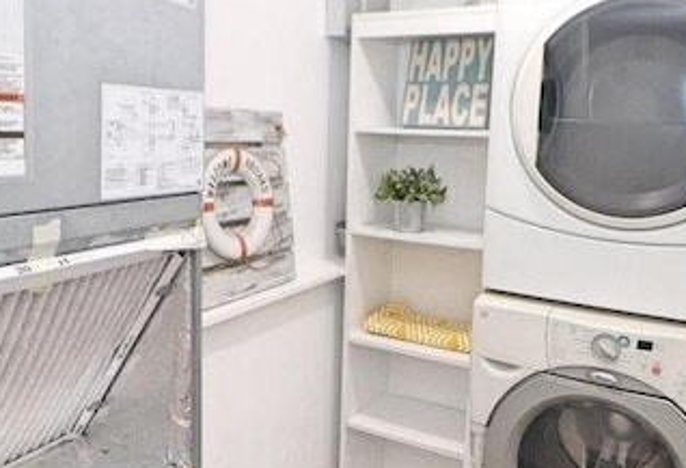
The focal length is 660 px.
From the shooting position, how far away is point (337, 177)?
245 centimetres

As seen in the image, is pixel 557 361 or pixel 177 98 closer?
pixel 177 98

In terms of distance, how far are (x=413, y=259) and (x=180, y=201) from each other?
1.58m

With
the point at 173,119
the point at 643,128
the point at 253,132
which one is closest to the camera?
the point at 173,119

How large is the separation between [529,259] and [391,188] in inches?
26.2

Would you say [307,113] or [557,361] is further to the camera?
[307,113]

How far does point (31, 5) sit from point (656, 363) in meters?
1.53

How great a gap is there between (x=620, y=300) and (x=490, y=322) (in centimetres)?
35

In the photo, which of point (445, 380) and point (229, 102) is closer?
point (229, 102)

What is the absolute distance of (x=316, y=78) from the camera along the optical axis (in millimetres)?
2270

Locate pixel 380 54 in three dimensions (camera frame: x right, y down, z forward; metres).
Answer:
(0.14, -0.64, 2.38)

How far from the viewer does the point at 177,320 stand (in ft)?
4.02

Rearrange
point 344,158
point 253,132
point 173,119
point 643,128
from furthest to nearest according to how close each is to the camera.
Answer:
point 344,158 > point 253,132 > point 643,128 > point 173,119

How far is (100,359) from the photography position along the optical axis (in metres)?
1.25

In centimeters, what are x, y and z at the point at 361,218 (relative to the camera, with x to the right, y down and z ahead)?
(7, -5, 236)

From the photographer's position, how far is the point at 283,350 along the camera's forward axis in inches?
86.1

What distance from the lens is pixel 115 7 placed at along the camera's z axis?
981 mm

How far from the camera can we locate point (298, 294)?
7.27ft

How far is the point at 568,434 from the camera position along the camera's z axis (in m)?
1.86

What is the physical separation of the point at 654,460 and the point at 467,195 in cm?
116

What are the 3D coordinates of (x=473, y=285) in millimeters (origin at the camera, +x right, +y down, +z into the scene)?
(501, 198, 2513)

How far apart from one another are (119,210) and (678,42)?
4.47ft

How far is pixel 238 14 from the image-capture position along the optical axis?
1.90 meters
